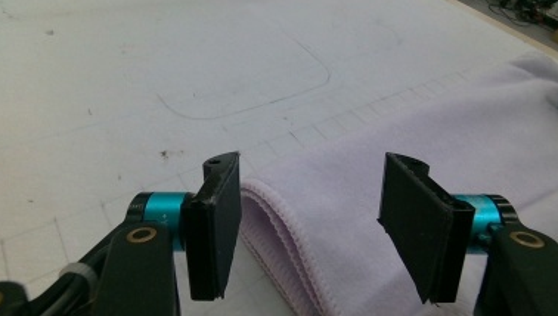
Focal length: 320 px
1. Guess how far the surface at <294, 268> is from the lens. I need it in metres. Answer in JSON.
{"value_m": 0.135}
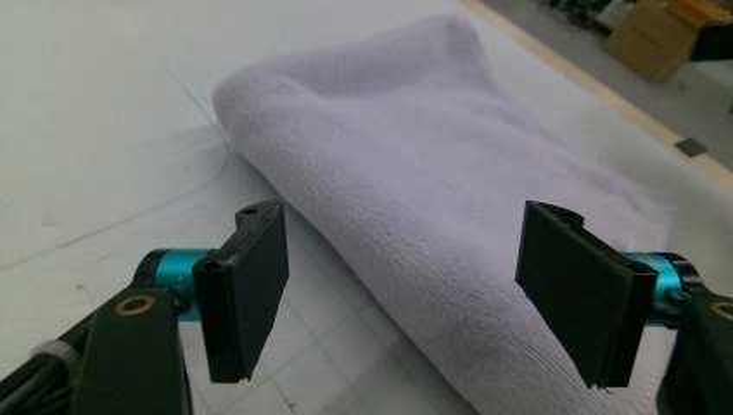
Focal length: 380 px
2. Guess how far the surface at <21, 56> is from the lens. I need it in metres. Answer in JSON.
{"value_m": 0.179}
